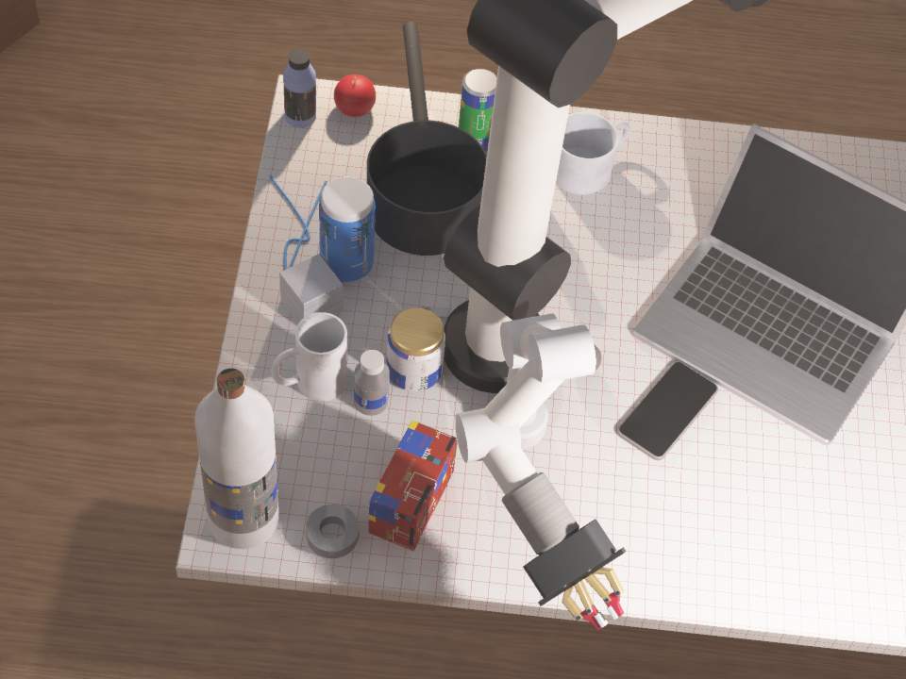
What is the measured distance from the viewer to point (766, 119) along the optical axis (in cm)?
337.4

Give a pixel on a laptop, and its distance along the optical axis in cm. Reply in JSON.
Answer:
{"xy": [789, 288], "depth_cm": 227.4}

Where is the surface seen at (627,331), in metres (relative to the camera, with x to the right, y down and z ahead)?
(0.237, -0.011, 2.229)

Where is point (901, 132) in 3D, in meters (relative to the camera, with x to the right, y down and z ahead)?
(0.925, -0.427, 3.375)

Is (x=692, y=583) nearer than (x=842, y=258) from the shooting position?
Yes

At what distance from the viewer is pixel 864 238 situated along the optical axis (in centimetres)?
219.6

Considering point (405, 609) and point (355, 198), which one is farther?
point (405, 609)

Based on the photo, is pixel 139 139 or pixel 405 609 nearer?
pixel 405 609

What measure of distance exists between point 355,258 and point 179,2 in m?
1.469

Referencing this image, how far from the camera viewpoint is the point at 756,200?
2253 millimetres

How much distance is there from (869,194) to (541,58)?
0.689 meters

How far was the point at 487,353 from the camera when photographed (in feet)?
7.001

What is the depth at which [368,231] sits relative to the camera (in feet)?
7.132

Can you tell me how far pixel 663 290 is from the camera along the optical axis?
2.258 m

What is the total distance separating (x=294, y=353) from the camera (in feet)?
6.777

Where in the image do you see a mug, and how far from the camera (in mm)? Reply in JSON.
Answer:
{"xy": [589, 152], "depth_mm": 2406}

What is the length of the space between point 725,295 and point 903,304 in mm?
238

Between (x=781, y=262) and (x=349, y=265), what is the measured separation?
23.54 inches

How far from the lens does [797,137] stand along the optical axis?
2453 mm
